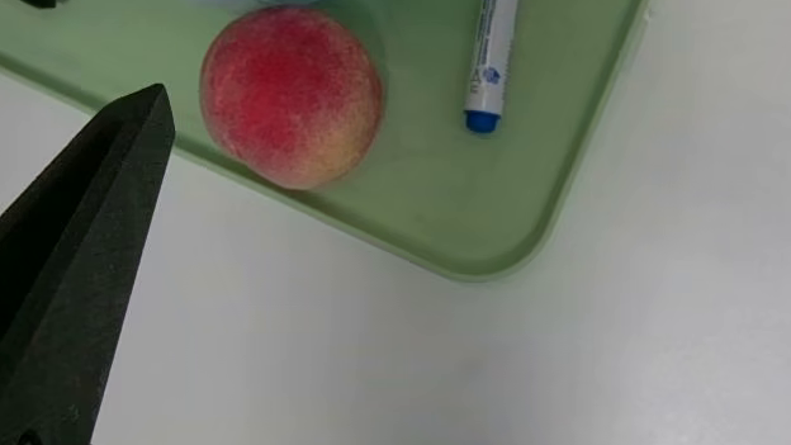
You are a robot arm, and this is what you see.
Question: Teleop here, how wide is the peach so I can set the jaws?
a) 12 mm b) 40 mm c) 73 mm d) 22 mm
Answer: c

